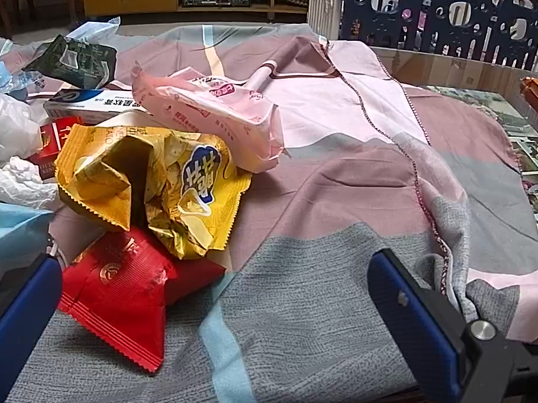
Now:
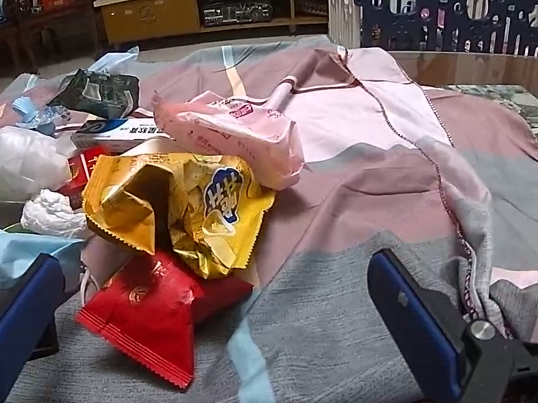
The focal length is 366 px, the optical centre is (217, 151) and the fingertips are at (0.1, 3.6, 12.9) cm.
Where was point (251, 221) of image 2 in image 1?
[227, 202]
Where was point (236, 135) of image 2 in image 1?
[216, 113]
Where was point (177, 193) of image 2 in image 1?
[156, 167]
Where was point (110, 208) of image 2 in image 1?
[85, 179]
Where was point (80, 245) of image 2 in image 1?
[48, 216]
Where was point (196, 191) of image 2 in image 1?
[175, 167]
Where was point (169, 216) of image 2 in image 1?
[146, 192]
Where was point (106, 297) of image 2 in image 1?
[76, 273]
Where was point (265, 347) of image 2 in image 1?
[239, 332]
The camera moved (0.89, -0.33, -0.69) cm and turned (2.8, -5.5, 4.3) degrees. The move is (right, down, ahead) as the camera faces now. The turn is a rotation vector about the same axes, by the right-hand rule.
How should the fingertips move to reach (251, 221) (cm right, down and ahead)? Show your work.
Match in image 1: (227, 202)
Lens distortion: small
With the camera's turn undone = (227, 202) rotated by (-2.8, 5.5, -4.3) degrees = (267, 219)
Shift in x = 267 - 251 = 16 px
Pixels from centre = 267 - 217 = 50 px
Depth = (focal length · move right - pixels from centre · move ahead) / shift = (366 · 0.89 - 50 · (-0.69)) / 16 = (325.74 - (-34.5)) / 16 = 360.24 / 16 = 22.5 cm
Right of the camera = (x - centre x) · depth / focal length = (251 - 217) · 22.5 / 366 = 2.1 cm
Down from the camera = (y - centre y) · depth / focal length = (221 - 151) · 22.5 / 366 = 4.3 cm
From the fingertips = (right, down, depth) - fingertips = (2.1, 4.3, 22.5) - (0.1, 3.6, 12.9) = (2.0, 0.7, 9.6) cm
Would the fingertips close on that exact spot? no
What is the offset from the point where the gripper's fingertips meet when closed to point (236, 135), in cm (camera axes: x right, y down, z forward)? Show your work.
Match in image 1: (216, 113)
Lens distortion: small
With the camera's turn undone = (216, 113) rotated by (-2.8, 5.5, -4.3) degrees = (249, 130)
Shift in x = 249 - 236 = 13 px
Pixels from centre = 249 - 217 = 32 px
Depth = (focal length · move right - pixels from centre · move ahead) / shift = (366 · 0.89 - 32 · (-0.69)) / 13 = (325.74 - (-22.08)) / 13 = 347.82 / 13 = 26.8 cm
Right of the camera = (x - centre x) · depth / focal length = (236 - 217) · 26.8 / 366 = 1.4 cm
Down from the camera = (y - centre y) · depth / focal length = (135 - 151) · 26.8 / 366 = -1.2 cm
From the fingertips = (right, down, depth) - fingertips = (1.4, -1.2, 26.8) - (0.1, 3.6, 12.9) = (1.3, -4.8, 13.9) cm
Would the fingertips close on that exact spot? no
